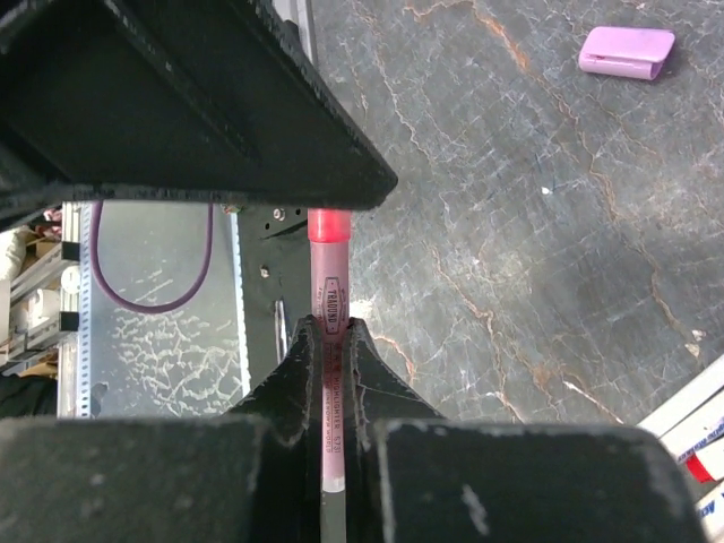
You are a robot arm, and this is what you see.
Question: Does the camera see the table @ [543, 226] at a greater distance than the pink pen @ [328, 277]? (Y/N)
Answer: Y

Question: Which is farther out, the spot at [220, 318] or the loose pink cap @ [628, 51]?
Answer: The more distant is the spot at [220, 318].

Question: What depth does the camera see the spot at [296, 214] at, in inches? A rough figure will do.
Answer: 16 inches or so.

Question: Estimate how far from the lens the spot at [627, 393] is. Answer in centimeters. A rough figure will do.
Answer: Depth: 25 centimeters.

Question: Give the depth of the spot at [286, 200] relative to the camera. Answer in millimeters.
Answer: The depth is 118 millimeters.

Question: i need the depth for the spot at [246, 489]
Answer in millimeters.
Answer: I'd estimate 33 millimeters.

